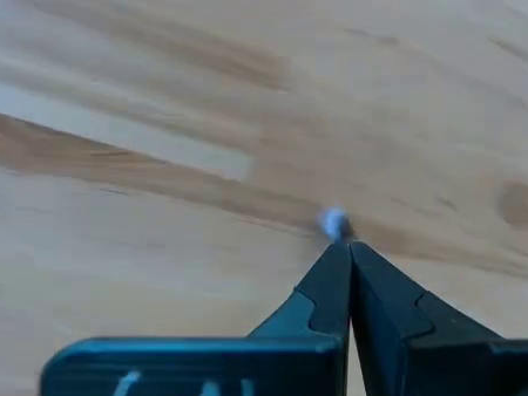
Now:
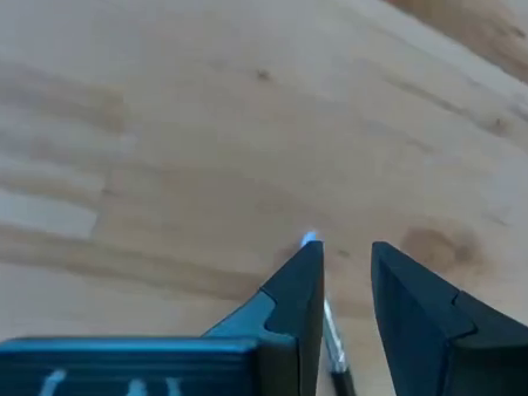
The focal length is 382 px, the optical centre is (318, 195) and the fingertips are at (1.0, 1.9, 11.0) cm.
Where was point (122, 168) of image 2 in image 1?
[277, 120]
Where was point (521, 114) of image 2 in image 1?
out of view
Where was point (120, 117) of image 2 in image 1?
[279, 77]
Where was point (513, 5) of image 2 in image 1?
out of view
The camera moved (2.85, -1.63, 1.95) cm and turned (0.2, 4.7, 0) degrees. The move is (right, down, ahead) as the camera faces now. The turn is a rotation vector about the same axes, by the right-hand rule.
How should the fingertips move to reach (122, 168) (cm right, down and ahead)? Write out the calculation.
In image 1: (277, 120)
Lens distortion: small
With the camera's turn undone = (277, 120) rotated by (-0.2, -4.7, 0) degrees = (245, 120)
Shift in x = 245 - 122 = 123 px
Pixels from centre = 245 - 318 = -73 px
Depth = (focal length × move right - pixels from centre × move ahead) / shift = (382 × 2.85 - (-73) × 1.95) / 123 = (1088.7 - (-142.35)) / 123 = 1231.05 / 123 = 10.0 cm
Right of the camera = (x - centre x) × depth / focal length = (122 - 318) × 10.0 / 382 = -5.1 cm
Down from the camera = (y - centre y) × depth / focal length = (168 - 195) × 10.0 / 382 = -0.7 cm
From the fingertips = (right, down, depth) - fingertips = (-5.1, -0.7, 10.0) - (1.0, 1.9, 11.0) = (-6.1, -2.6, -1.0) cm
Between the fingers? no
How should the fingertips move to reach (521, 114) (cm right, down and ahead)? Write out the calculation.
In image 1: out of view, so can't triangulate
Depth ≈ 12.3 cm
Right of the camera = (x - centre x) × depth / focal length = (521 - 318) × 12.3 / 382 = 6.5 cm
Down from the camera = (y - centre y) × depth / focal length = (114 - 195) × 12.3 / 382 = -2.6 cm
From the fingertips = (right, down, depth) - fingertips = (6.5, -2.6, 12.3) - (1.0, 1.9, 11.0) = (5.5, -4.5, 1.3) cm
Between the fingers? no
